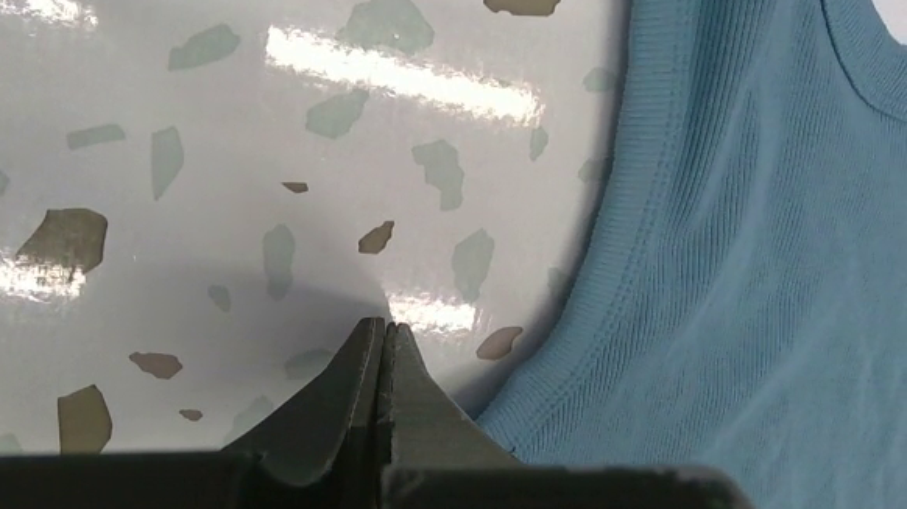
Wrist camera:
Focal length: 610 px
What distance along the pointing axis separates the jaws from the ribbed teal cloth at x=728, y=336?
Approximately 2.5 cm.

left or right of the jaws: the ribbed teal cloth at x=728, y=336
Right.

